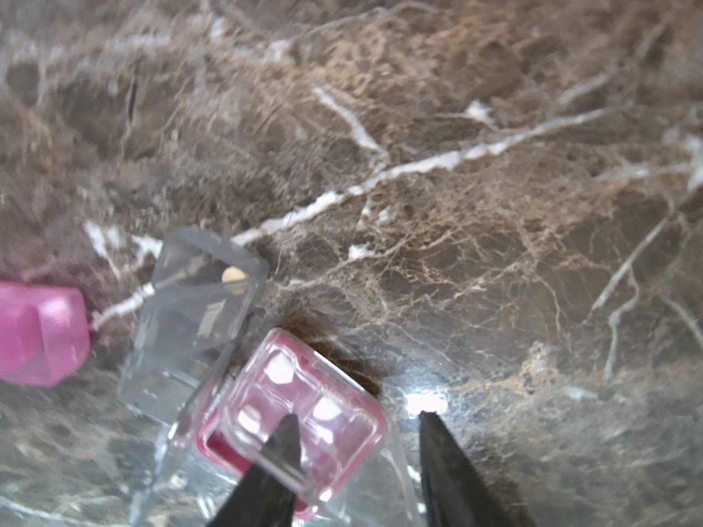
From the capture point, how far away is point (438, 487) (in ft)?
0.248

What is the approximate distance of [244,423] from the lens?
0.144 m

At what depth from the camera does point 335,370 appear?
14.5 cm

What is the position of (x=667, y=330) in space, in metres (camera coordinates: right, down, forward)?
(0.141, 0.028, 0.128)

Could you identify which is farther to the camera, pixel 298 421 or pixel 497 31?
pixel 298 421

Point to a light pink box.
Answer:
(5, 328)

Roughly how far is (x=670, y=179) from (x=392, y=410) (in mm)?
152

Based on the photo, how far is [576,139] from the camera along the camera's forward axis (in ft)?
0.375

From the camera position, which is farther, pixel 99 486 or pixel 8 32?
pixel 99 486

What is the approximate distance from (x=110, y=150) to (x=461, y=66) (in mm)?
153

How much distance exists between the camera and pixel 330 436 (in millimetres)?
142

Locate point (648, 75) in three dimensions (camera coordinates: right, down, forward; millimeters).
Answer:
(111, -65, 107)

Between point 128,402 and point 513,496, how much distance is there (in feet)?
0.703

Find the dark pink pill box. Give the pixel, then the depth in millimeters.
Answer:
(326, 412), 140 millimeters

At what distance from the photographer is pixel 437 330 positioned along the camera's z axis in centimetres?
13.9

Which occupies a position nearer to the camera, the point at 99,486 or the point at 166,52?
the point at 166,52

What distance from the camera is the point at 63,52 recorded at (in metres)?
0.127

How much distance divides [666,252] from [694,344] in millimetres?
45

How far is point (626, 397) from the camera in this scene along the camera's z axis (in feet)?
0.451
